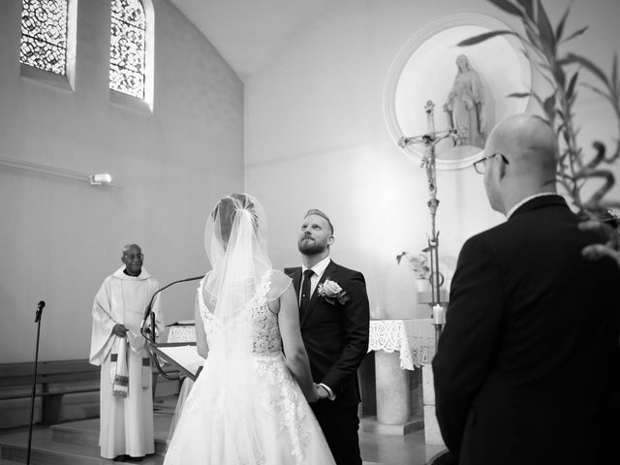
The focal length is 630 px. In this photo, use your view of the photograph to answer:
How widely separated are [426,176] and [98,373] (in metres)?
5.42

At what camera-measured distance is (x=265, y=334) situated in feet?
8.73

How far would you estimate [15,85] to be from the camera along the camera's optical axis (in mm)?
8164

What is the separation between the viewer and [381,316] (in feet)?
27.3

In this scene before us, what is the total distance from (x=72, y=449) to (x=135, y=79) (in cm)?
599

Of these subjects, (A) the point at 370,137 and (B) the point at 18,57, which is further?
(A) the point at 370,137

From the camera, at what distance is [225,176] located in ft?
36.3

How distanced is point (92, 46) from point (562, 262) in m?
9.08

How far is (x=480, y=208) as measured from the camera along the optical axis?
344 inches

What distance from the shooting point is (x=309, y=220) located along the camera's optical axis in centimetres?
331

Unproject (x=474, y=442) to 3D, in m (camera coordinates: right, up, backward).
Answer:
(0.39, -0.50, -1.51)

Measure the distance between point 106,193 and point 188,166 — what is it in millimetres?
1806

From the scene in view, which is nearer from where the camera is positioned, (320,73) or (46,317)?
(46,317)

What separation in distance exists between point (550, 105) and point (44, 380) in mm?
7869

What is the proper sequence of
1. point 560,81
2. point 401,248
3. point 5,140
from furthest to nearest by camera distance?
point 401,248, point 5,140, point 560,81

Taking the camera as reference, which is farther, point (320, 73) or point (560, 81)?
point (320, 73)

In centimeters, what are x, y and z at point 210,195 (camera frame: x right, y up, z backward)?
(-170, 64, -1073)

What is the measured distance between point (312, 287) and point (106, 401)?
10.7 ft

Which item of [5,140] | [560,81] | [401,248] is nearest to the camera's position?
[560,81]

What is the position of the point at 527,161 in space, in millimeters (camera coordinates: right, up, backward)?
(554, 181, -1599)

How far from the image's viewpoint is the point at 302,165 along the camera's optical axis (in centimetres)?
1069

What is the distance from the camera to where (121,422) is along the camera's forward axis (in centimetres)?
562

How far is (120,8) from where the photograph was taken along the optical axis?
9.91 meters
